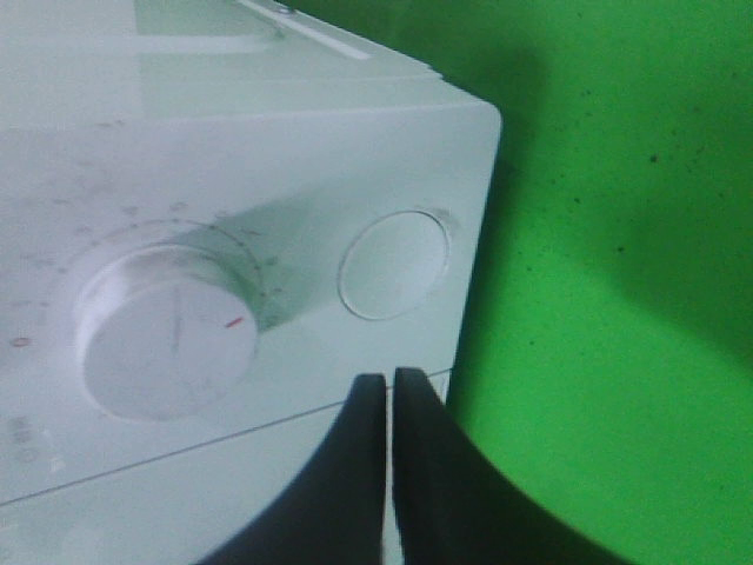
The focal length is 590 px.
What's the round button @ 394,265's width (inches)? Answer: 1.4 inches.
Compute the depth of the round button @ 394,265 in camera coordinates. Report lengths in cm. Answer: 16.3 centimetres.
